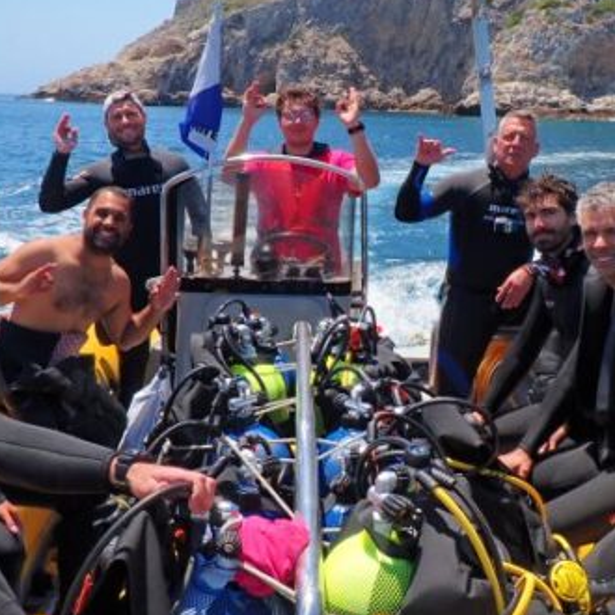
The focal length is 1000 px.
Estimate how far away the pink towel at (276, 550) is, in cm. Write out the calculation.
Endpoints: (260, 515), (260, 597)
Physical span ≈ 19.3 cm
Apparent span = 597 - 515 = 82 px
Depth = focal length * physical span / apparent span = 1000 * 19.3 / 82 = 235.4 cm
